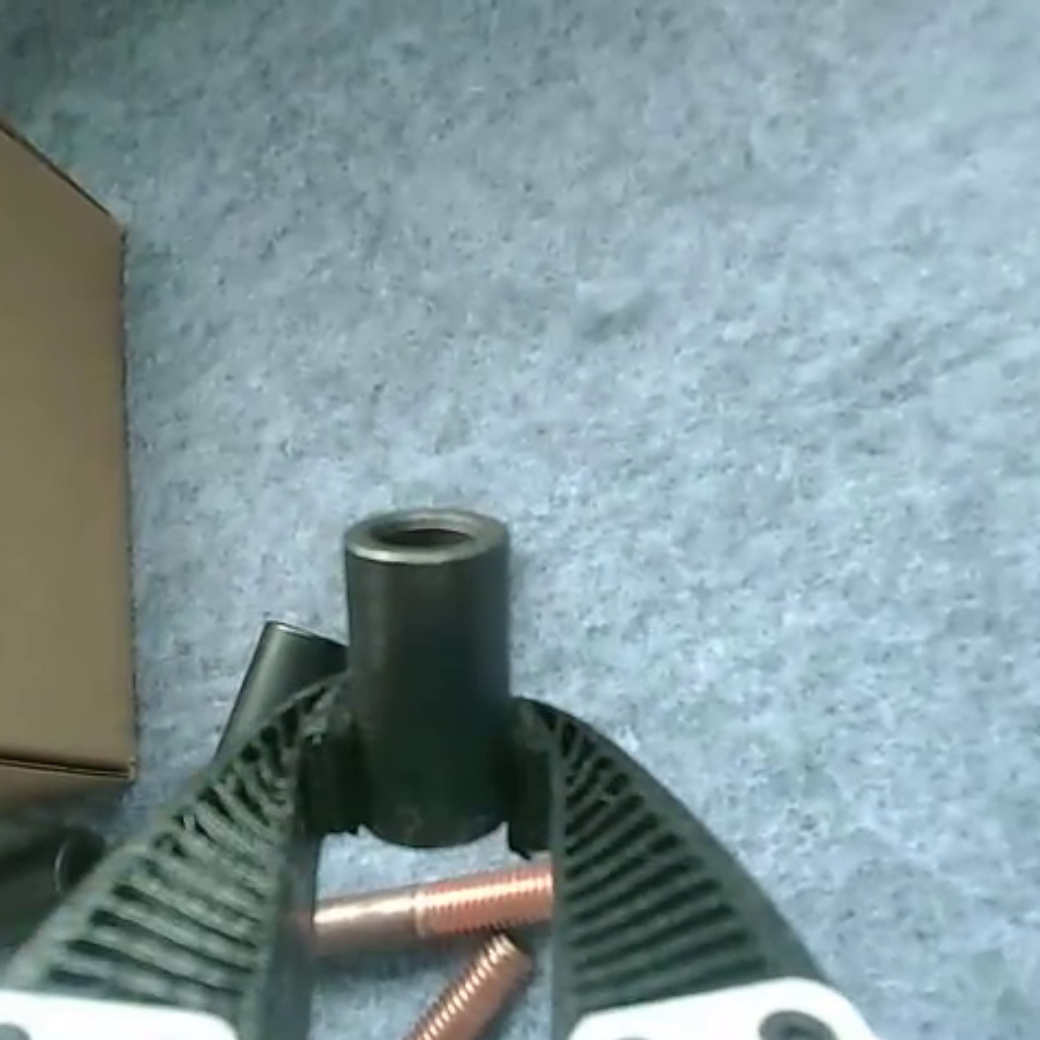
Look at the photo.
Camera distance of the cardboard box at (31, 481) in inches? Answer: 8.1 in
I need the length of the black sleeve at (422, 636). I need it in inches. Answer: 1.5 in
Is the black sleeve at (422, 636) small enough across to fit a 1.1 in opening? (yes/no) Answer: yes
